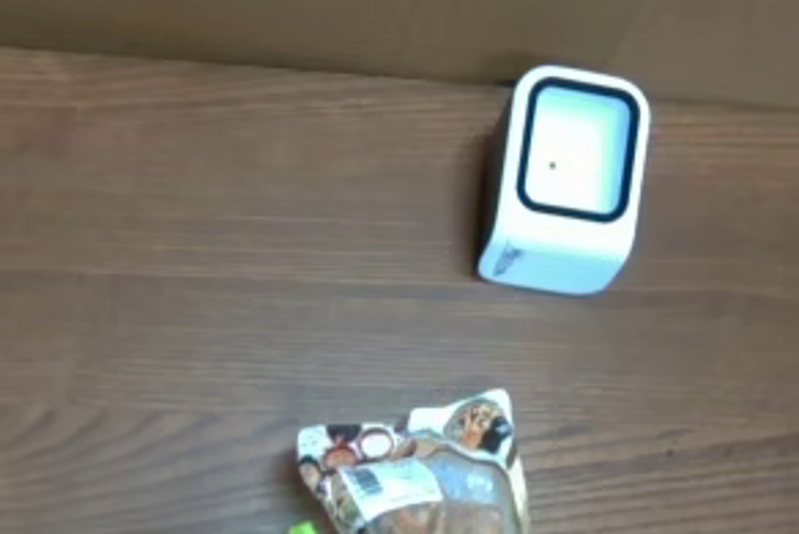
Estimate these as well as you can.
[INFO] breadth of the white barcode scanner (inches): 3.7
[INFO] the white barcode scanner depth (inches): 21.7
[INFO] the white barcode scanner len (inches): 5.4
